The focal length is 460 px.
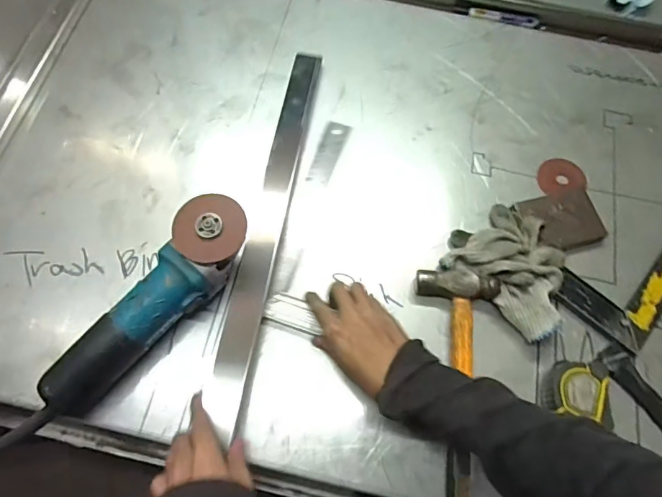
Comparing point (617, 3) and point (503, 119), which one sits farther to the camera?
point (617, 3)

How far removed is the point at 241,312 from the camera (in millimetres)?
538

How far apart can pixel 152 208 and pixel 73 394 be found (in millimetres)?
240

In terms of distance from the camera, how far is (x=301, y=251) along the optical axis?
598 mm

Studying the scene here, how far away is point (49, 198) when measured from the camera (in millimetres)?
604

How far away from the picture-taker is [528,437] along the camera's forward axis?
369 millimetres

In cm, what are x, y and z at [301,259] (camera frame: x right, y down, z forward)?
(-3.8, 1.4, 59.3)

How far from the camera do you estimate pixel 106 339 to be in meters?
0.478

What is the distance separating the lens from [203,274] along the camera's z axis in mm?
507

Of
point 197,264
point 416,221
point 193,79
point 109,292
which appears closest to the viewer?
point 197,264

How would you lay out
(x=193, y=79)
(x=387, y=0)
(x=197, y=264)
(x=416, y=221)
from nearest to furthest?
(x=197, y=264), (x=416, y=221), (x=193, y=79), (x=387, y=0)

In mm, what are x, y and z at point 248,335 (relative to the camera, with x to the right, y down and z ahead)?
(-95, 100, 533)

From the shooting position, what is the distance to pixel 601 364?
1.706 ft

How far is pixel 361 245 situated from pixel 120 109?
0.397m

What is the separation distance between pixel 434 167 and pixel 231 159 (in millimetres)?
281

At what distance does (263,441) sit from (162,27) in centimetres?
60.5

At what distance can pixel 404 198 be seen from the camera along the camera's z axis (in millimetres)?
638

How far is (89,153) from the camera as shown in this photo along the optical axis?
0.636 meters

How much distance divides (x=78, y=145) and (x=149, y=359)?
0.321 m

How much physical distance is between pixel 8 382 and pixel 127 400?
141mm

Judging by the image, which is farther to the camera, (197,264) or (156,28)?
(156,28)

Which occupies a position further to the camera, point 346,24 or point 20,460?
point 20,460

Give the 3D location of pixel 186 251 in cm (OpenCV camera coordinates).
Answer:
(-15.5, 0.3, 49.8)
